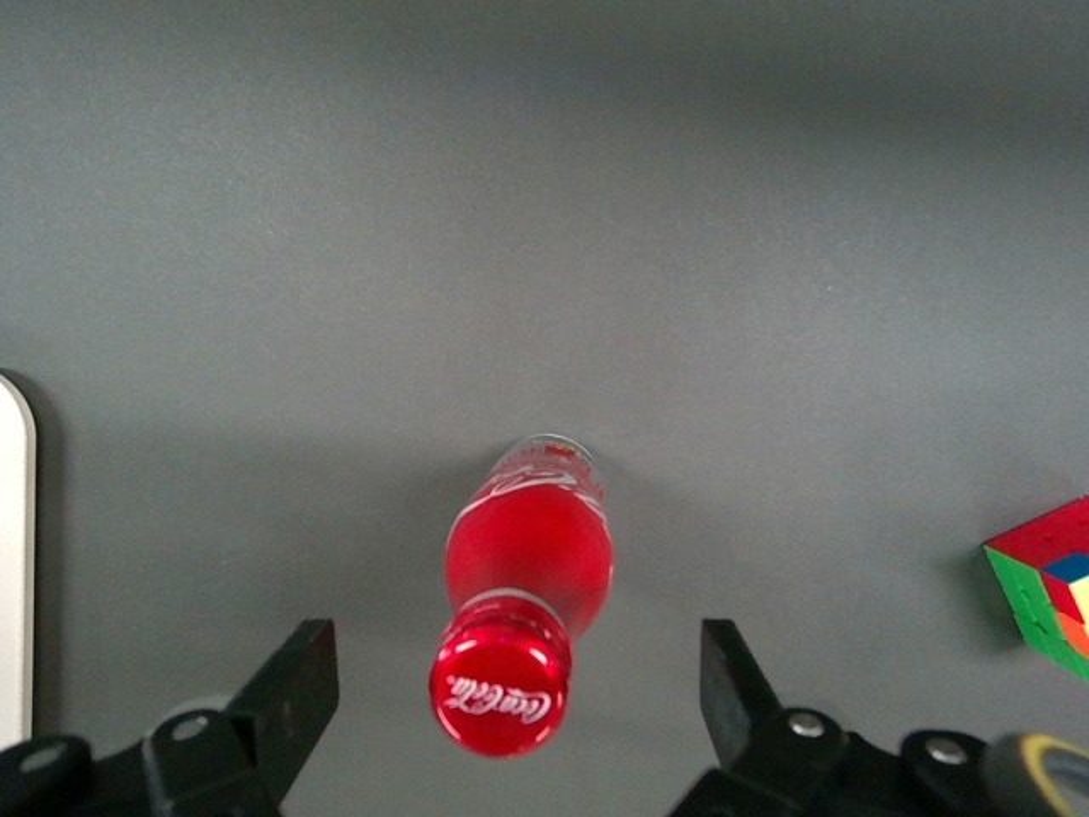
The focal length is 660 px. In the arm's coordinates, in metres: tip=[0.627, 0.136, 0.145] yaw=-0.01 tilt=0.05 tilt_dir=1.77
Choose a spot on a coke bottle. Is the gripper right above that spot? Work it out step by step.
Coke bottle: pixel (519, 586)
Going straight down, the gripper lands at: (511, 634)
Offset right in the image: about 0.002 m
Offset up in the image: about 0.011 m
Image right, in the arm's axes = (cos(yaw), sin(yaw)) = (cos(-0.01), sin(-0.01)) = (1.000, -0.010)
Image up, in the arm's axes = (-sin(yaw), cos(yaw)) = (0.010, 1.000)
Move = offset right * image right + offset up * image up = 0.002 * (1.000, -0.010) + 0.011 * (0.010, 1.000) = (0.002, 0.011) m
Target = tip + move = (0.627, 0.136) + (0.002, 0.011) = (0.629, 0.147) m
Length of the move = sqrt(0.002^2 + 0.011^2) = 0.011 m
Lined up (within 0.02 m)? 0.011 < 0.02, so yes
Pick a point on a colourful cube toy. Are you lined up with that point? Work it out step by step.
Colourful cube toy: pixel (1049, 579)
Going straight down, the gripper lands at: (511, 634)
Offset right in the image: about 0.214 m
Offset up in the image: about -0.032 m (as if seen from straight overhead; perspective puts the point's pixel above the landing spot)
Image right, in the arm's axes = (cos(yaw), sin(yaw)) = (cos(-0.01), sin(-0.01)) = (1.000, -0.010)
Image up, in the arm's axes = (-sin(yaw), cos(yaw)) = (0.010, 1.000)
Move = offset right * image right + offset up * image up = 0.214 * (1.000, -0.010) + (-0.032) * (0.010, 1.000) = (0.214, -0.034) m
Target = tip + move = (0.627, 0.136) + (0.214, -0.034) = (0.841, 0.102) m
Length of the move = sqrt(0.214^2 + (-0.034)^2) = 0.217 m
Lined up (within 0.02 m)? 0.217 >= 0.02, so no
